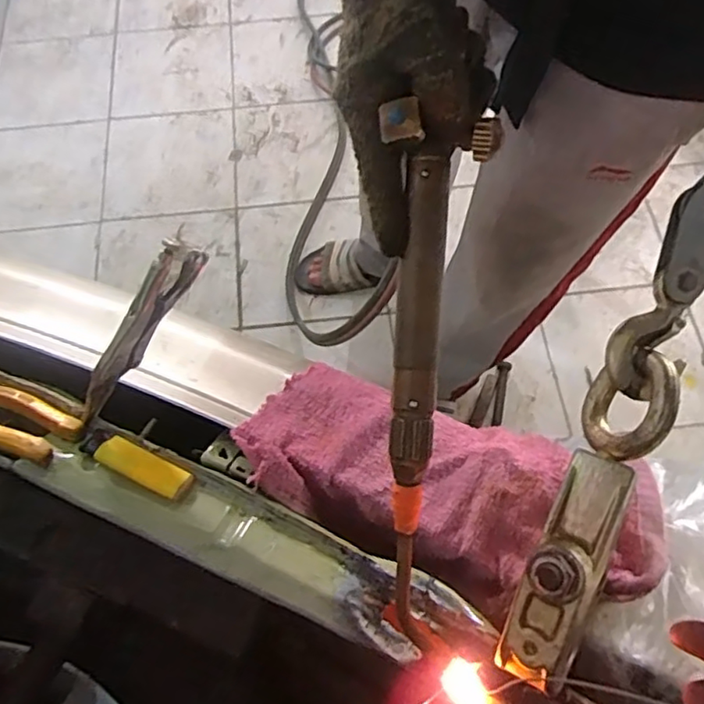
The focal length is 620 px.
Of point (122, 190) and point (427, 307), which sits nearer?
point (427, 307)

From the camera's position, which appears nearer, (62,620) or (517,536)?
(517,536)

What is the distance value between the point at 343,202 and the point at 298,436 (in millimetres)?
1021

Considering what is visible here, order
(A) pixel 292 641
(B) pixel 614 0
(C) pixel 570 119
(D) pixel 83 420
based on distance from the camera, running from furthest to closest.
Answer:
1. (A) pixel 292 641
2. (C) pixel 570 119
3. (D) pixel 83 420
4. (B) pixel 614 0

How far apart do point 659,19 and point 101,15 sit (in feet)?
6.049

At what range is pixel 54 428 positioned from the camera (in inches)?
18.00

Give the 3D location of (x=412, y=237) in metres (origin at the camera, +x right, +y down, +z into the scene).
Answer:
(0.035, -0.066, 0.359)

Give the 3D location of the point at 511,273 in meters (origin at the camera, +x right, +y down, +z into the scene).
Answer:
(0.185, -0.091, 0.715)

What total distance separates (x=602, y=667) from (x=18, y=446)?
1.365ft

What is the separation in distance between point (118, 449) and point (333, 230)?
1007 millimetres

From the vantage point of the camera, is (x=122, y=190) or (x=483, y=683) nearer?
(x=483, y=683)

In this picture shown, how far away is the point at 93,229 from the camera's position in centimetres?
144.8

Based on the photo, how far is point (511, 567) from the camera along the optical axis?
432 millimetres

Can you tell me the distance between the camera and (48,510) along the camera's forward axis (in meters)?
0.491

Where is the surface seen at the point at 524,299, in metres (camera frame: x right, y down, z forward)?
(0.211, -0.064, 0.754)

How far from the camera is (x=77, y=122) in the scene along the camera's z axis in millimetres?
1616

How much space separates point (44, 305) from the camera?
23.08 inches

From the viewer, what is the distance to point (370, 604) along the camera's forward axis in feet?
1.304

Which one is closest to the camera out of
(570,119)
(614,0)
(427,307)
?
(427,307)

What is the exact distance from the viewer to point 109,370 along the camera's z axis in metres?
0.436

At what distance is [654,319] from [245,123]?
4.574 ft

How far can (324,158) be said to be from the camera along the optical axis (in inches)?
58.86

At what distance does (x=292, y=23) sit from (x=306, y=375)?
1.515 m
